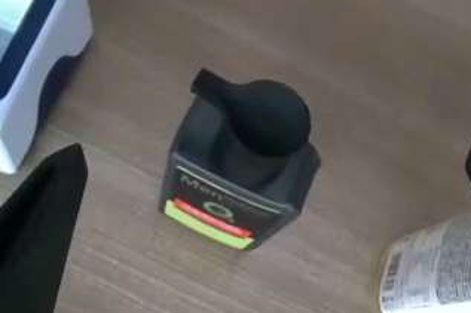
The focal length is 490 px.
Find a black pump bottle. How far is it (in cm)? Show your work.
Pixel: (242, 168)
Edge pixels: (175, 138), (311, 183)
Size in the image = √((311 - 175)² + (183 - 138)²) = 143 px
Real size ≈ 6.0 cm
Distance = focal length × real size / size in the image = 490 × 6.0 / 143 = 20.6 cm
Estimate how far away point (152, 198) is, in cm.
29.6
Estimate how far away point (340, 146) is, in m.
0.34
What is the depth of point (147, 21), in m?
0.33
